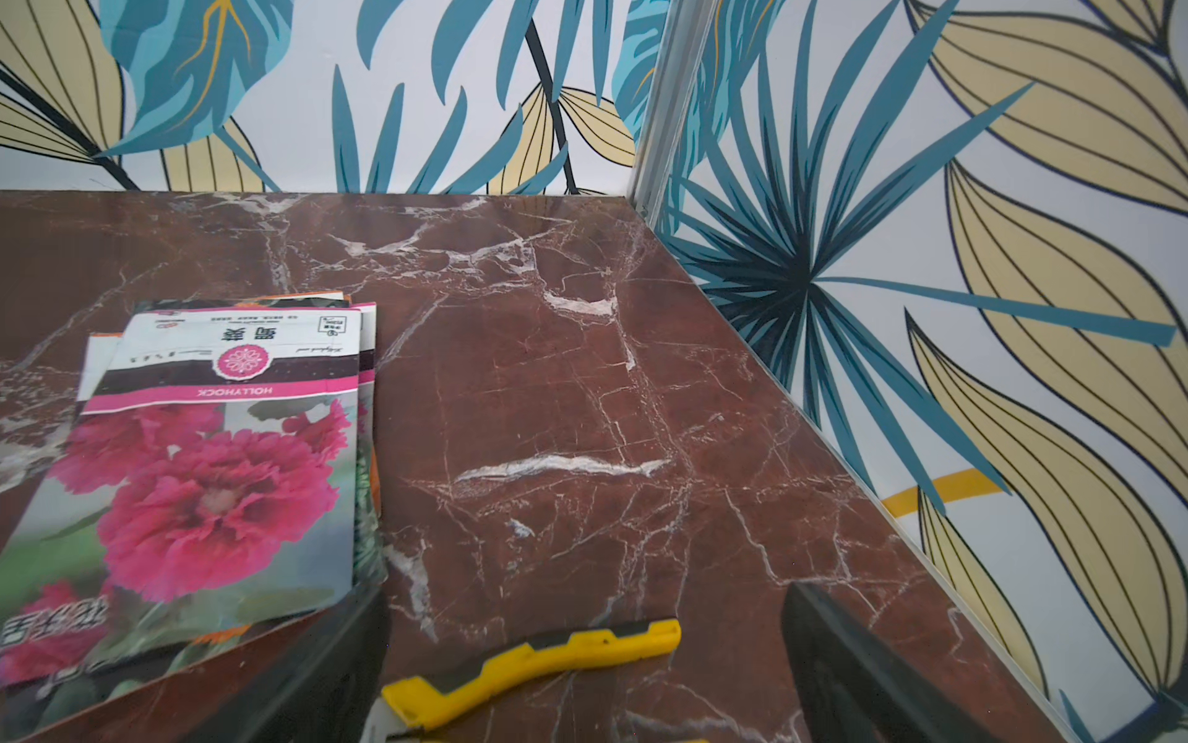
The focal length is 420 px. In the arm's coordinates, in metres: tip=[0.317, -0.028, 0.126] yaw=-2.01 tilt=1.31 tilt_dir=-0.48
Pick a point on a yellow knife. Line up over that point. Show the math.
Yellow knife: at (534, 662)
Where the gripper would land: (541, 718)
Gap right in the image ≈ -0.005 m
Gap up in the image ≈ 0.014 m
Image right, in the arm's axes = (cos(yaw), sin(yaw)) = (cos(-2.01), sin(-2.01)) = (-0.425, -0.905)
Image up, in the arm's axes = (-sin(yaw), cos(yaw)) = (0.905, -0.425)
Move = gap right × image right + gap up × image up = -0.005 × (-0.425, -0.905) + 0.014 × (0.905, -0.425) = (0.015, -0.001) m
Goal = tip + move = (0.317, -0.028) + (0.015, -0.001) = (0.332, -0.029) m
Length of the move = √(0.015² + (-0.001)²) = 0.015 m
Lined up before moving (within 0.02 m)? 0.015 < 0.02, so yes
